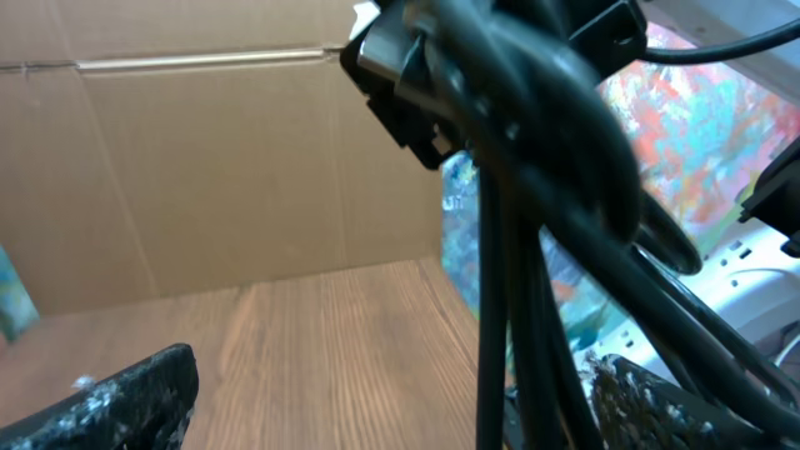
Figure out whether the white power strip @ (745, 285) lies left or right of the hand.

Right

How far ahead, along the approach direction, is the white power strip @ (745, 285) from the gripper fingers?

0.157 m

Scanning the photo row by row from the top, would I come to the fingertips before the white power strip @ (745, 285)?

No

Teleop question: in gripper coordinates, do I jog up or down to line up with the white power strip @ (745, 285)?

Down

